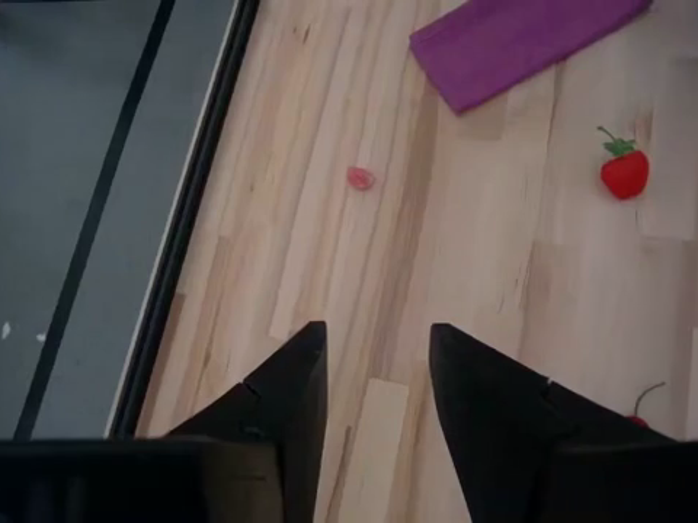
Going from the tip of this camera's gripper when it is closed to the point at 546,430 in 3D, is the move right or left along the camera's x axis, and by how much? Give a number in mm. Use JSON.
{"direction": "right", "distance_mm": 19}

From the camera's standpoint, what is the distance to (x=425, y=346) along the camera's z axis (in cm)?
46.8

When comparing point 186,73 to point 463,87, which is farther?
point 186,73

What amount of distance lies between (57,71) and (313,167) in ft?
6.429

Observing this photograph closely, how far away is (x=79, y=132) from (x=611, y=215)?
1952 millimetres

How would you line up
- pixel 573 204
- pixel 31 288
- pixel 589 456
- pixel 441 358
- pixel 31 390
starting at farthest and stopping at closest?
pixel 31 288
pixel 31 390
pixel 573 204
pixel 441 358
pixel 589 456

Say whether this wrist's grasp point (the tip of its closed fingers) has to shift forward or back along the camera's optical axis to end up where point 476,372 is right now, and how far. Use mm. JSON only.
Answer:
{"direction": "back", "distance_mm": 29}

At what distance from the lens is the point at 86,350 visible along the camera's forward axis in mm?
1544

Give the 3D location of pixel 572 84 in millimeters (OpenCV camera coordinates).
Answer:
(235, -186, 501)

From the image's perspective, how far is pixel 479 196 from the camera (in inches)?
19.47

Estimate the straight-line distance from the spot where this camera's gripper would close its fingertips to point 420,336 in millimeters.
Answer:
372

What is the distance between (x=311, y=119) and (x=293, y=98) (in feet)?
0.142

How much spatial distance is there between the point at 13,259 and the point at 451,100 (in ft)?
6.040

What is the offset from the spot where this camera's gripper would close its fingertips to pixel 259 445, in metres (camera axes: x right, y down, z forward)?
(-0.017, 0.001, -0.056)

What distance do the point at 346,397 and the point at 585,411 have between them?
0.426m

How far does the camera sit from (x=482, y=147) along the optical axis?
1.666 feet

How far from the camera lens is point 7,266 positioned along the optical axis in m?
1.726

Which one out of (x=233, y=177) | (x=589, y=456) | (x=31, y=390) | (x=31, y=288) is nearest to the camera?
(x=589, y=456)

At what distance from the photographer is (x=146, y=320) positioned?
537 millimetres

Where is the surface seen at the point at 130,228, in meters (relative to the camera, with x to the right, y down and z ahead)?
(-0.771, -0.116, 1.634)

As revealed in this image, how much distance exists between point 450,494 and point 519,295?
19.7 centimetres

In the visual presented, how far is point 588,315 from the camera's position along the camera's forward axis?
1.442 feet

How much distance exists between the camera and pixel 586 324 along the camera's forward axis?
438mm

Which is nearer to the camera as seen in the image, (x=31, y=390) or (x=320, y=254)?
(x=320, y=254)

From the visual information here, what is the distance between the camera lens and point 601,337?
43.2 centimetres

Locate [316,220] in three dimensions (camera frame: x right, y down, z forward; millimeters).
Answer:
(-38, -47, 534)

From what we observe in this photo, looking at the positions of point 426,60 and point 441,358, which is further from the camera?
point 426,60
